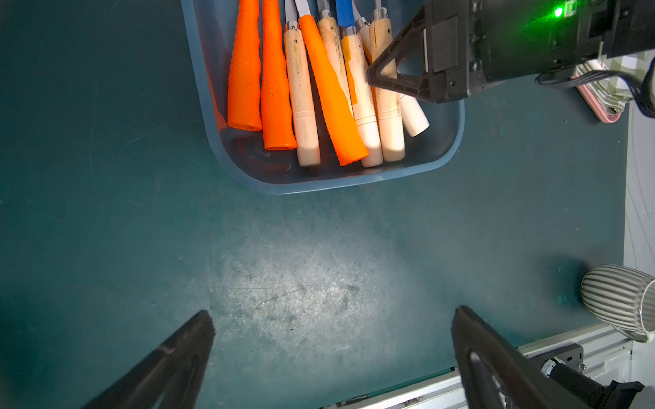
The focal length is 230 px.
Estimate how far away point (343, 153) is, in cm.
23.3
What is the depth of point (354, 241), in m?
0.286
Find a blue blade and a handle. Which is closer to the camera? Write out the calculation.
Blue blade: pixel (344, 23), depth ~ 24.2 cm
Handle: pixel (244, 118), depth ~ 21.6 cm
Depths: 21.6 < 24.2
Closer to the camera: handle
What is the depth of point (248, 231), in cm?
24.4
